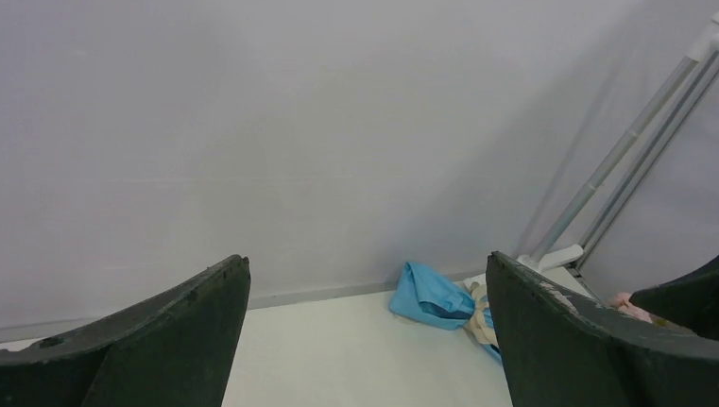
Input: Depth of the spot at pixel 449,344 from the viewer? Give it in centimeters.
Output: around 70 centimeters
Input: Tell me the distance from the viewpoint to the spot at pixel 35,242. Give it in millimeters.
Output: around 528 millimeters
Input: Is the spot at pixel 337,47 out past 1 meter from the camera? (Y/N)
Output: N
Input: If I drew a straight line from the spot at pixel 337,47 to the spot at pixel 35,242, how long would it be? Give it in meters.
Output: around 0.46 meters
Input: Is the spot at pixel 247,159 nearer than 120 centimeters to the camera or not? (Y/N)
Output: Y
